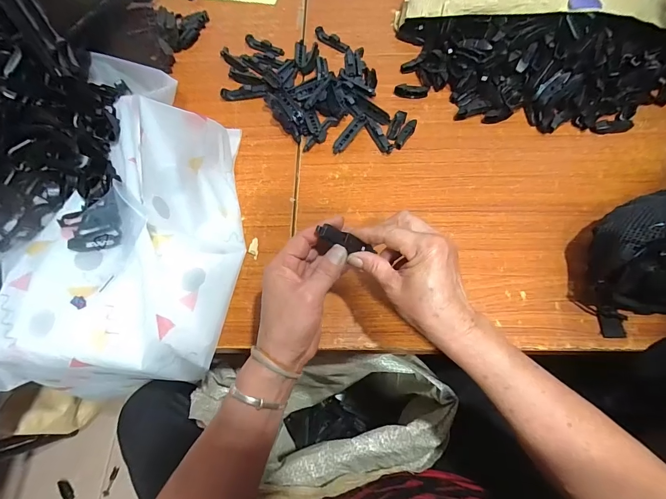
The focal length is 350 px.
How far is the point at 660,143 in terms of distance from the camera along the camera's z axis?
1.649ft

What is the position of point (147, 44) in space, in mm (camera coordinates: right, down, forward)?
(-329, -364, 618)

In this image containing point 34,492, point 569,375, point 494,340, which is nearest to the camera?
point 494,340

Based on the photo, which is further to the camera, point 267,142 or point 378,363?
point 267,142

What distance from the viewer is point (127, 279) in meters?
0.423

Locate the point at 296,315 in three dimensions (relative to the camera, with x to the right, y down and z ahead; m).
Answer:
(-0.031, 0.058, 0.303)

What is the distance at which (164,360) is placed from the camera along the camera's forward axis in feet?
1.298

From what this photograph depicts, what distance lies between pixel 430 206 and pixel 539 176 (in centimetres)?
16.4

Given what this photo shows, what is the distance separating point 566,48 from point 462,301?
1.564 feet

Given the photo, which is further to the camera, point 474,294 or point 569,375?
point 569,375

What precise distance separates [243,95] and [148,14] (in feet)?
0.864

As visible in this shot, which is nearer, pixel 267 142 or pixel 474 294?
pixel 474 294

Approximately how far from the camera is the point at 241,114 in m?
0.556

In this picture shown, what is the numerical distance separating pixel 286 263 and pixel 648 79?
0.630 meters

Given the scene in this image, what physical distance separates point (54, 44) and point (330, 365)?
1.949ft

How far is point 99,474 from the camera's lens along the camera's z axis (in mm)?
852

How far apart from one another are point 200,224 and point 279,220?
0.334 ft

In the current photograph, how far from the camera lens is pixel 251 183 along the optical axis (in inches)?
19.47

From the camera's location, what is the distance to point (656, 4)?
0.553m

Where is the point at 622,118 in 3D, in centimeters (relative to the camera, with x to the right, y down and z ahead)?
(43.0, -19.5, 51.8)

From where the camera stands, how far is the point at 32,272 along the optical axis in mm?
423

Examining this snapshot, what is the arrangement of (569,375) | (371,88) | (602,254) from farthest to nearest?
(371,88), (569,375), (602,254)

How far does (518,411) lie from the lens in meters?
0.285
